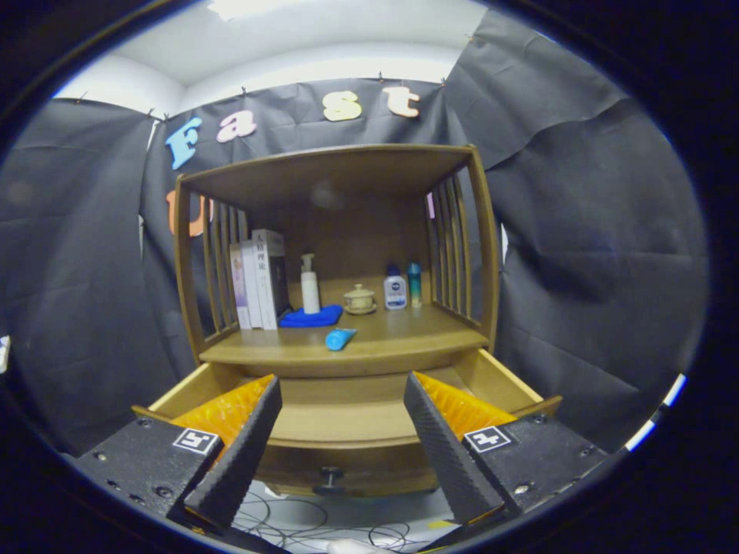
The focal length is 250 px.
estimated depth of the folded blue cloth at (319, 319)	56.5 centimetres
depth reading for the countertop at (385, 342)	42.7 centimetres
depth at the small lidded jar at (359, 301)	63.0 centimetres
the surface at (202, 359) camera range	34.8 centimetres
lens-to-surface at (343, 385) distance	46.6 centimetres
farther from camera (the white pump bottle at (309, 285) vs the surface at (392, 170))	The white pump bottle at (309, 285)
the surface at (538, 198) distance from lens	67.4 centimetres
